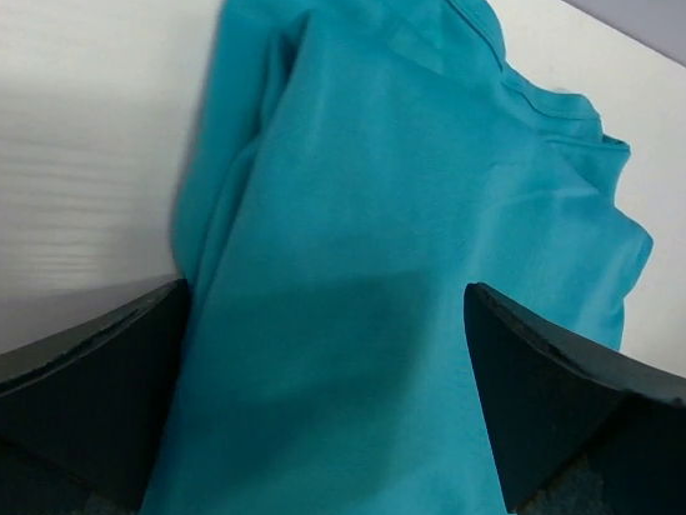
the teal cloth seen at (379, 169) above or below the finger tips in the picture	Above.
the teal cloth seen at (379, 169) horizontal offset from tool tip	1.7 cm right.
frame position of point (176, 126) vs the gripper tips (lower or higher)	Higher.
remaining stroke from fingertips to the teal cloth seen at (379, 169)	4.2 cm.
